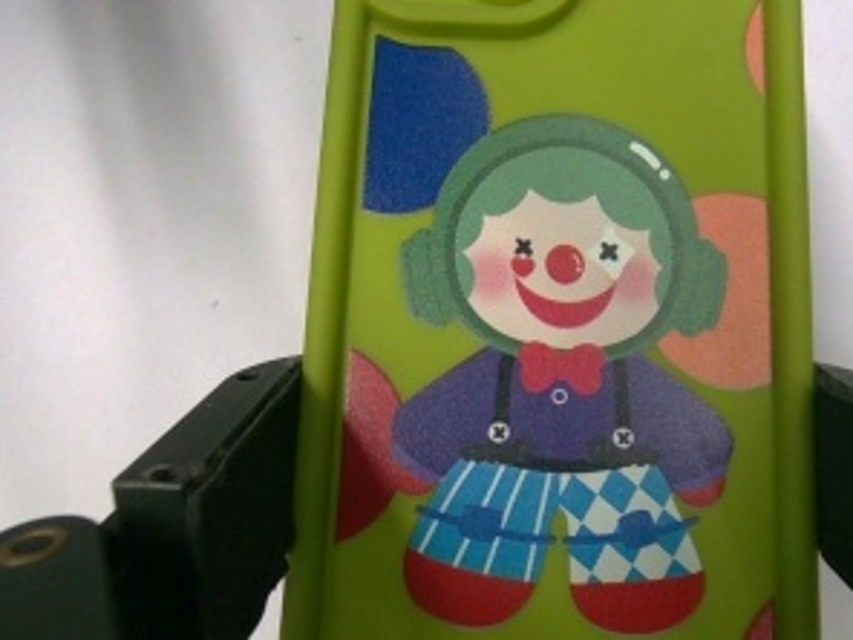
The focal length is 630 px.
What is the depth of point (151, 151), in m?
0.15
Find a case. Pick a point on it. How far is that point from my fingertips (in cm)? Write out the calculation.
Where the fingertips would meet: pixel (536, 382), depth ≈ 11.2 cm
Case: pixel (569, 358), depth ≈ 8.2 cm
Ahead = object depth − fingertip depth = 8.2 − 11.2 = -3.0 cm
Right of the fingertips ≈ 0.2 cm
Down from the fingertips ≈ -0.5 cm
Total distance = √(ahead² + right² + down²) = √((-3.0)² + 0.2² + (-0.5)²) = 3.0 cm
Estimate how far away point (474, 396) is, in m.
0.08
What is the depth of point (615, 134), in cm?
8.7
